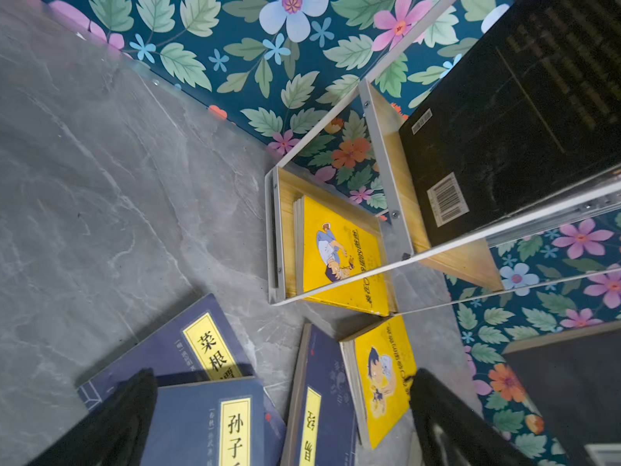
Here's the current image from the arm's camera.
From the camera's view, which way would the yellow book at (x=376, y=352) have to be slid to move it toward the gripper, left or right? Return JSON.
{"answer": "left"}
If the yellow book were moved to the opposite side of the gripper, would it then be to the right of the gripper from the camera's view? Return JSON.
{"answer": "no"}
